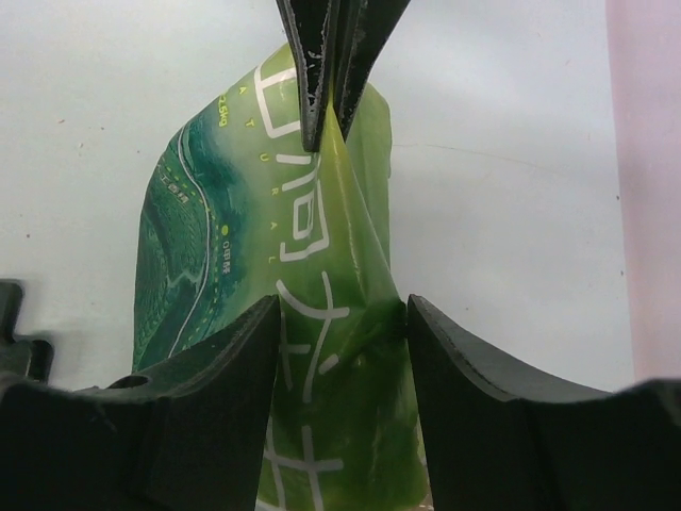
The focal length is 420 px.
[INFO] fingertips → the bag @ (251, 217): 5.8 centimeters.
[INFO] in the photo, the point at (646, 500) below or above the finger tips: Below.
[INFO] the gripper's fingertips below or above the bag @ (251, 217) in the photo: Below.
